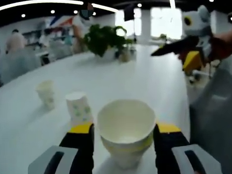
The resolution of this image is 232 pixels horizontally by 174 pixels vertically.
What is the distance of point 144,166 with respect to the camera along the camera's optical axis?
15.1 cm

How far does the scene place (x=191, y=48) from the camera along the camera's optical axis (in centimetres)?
22.3

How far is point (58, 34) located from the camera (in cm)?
413.3

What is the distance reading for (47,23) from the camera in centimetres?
357.6

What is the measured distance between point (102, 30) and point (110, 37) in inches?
3.13

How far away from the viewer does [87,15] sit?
126.5 centimetres

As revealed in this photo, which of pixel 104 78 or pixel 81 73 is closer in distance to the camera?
pixel 104 78

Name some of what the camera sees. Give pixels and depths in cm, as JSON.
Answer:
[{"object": "white table", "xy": [150, 77], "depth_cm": 51.1}, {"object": "potted plant", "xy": [105, 40], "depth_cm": 67.3}]

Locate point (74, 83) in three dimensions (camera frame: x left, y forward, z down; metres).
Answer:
(0.204, 0.493, -0.016)

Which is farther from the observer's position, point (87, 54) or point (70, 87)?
point (87, 54)

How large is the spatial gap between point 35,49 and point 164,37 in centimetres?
560.1

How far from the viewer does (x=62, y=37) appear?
4373 millimetres

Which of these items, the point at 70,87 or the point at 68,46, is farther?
the point at 68,46

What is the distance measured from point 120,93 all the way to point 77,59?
771mm

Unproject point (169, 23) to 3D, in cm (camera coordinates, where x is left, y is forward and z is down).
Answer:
(-261.3, 396.7, -310.9)

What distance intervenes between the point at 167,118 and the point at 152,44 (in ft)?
10.784

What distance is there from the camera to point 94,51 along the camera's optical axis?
28.66 inches

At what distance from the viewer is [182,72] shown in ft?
1.797
